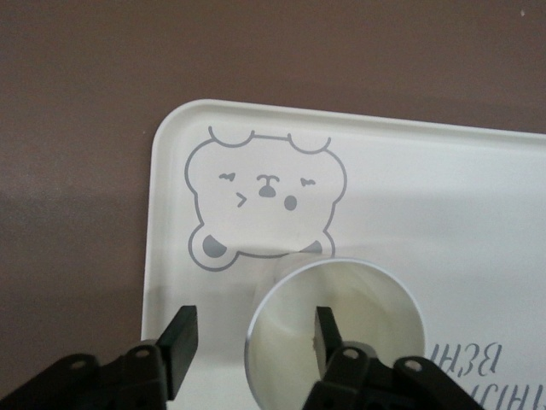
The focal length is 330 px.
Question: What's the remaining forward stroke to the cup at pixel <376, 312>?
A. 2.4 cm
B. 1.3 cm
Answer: A.

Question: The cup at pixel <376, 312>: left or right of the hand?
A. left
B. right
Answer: B.

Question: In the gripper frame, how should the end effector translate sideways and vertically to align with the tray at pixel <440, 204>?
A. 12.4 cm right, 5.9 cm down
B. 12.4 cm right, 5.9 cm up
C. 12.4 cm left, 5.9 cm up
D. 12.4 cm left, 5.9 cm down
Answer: B.

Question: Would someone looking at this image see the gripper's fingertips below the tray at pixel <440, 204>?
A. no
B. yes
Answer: B.

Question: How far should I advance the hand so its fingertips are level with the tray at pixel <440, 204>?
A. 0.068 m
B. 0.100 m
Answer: A.

